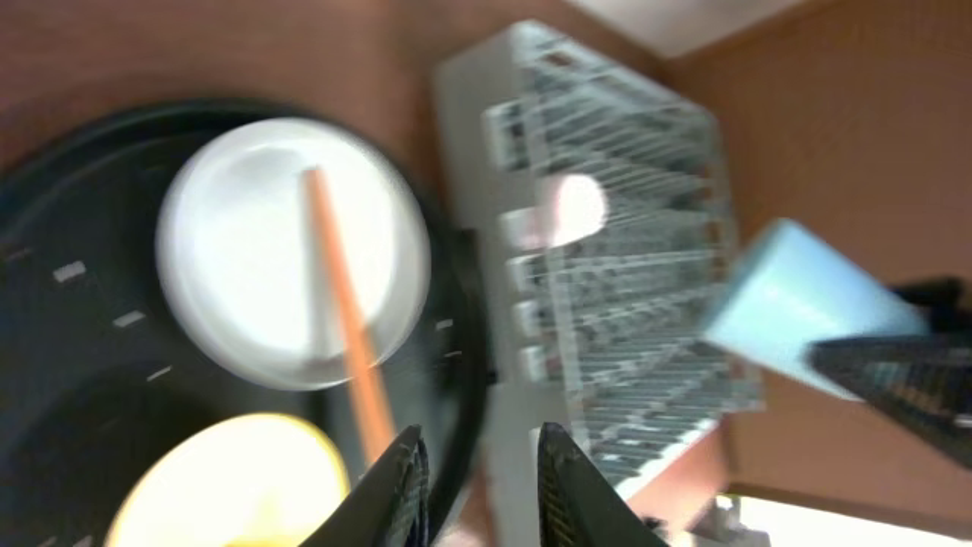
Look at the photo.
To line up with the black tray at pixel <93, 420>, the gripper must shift left.
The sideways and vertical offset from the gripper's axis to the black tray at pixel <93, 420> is 8 inches to the left and 4 inches down.
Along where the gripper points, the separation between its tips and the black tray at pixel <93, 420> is 5 inches.
